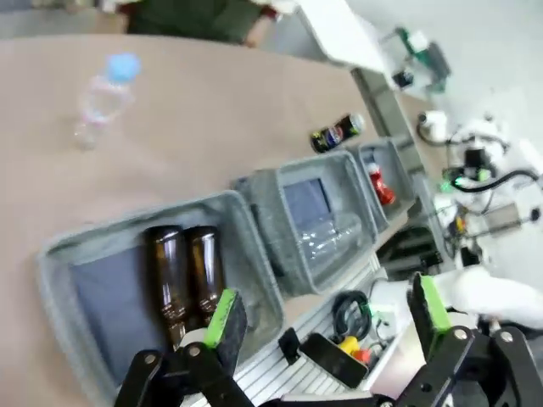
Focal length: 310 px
Camera distance of pixel (405, 67) in feet? Answer: 6.4
Distance of pixel (422, 21) from the lens in feet? Answer: 7.7
Of pixel (173, 31) and pixel (425, 309), which one is farther from the camera? Answer: pixel (173, 31)
what is distance of pixel (527, 231) to the camera
In feet, please. Answer: 8.0
I'd like the distance from the camera to pixel (68, 381). In feet, please. Answer: 0.9
